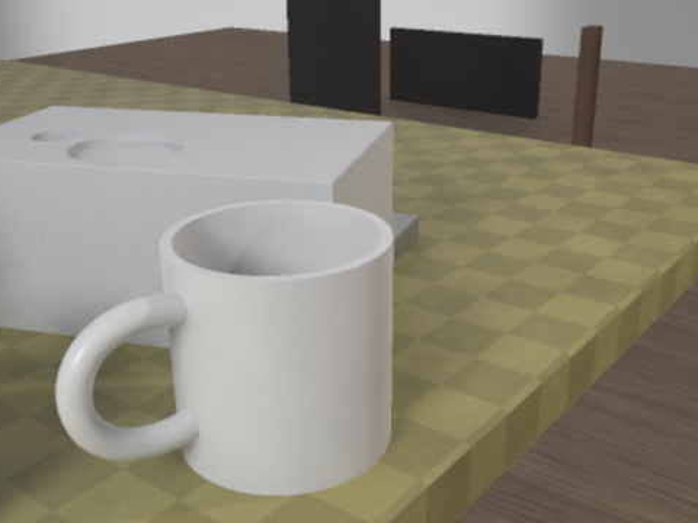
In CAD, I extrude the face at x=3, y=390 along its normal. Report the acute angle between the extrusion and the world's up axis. Roughly 0 degrees.
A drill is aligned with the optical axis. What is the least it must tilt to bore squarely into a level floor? Roughly 68 degrees.
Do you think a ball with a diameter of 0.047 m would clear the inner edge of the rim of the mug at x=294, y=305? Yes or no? Yes.
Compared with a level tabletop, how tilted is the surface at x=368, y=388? Roughly 90 degrees.
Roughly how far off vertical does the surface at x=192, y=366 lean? Roughly 0 degrees.
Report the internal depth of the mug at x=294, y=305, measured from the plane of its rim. Roughly 0.065 m.
